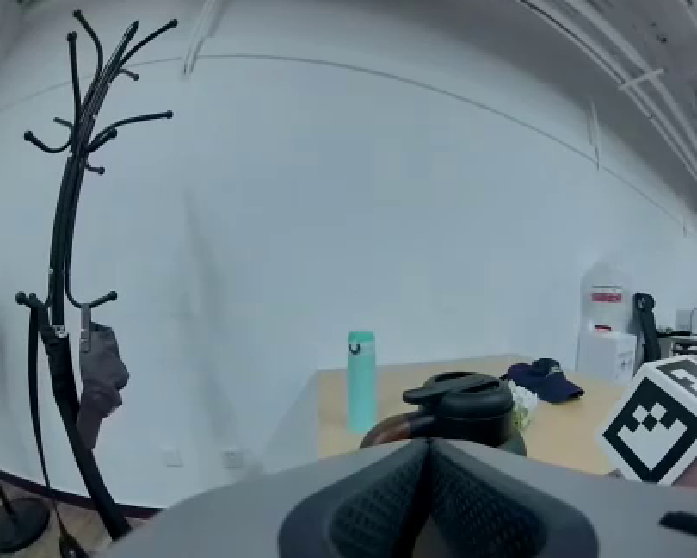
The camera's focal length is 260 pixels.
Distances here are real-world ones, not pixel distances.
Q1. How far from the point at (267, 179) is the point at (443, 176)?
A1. 82 cm

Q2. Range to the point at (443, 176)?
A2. 123 cm

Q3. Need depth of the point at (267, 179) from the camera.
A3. 112 cm

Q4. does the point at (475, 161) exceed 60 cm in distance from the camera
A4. yes

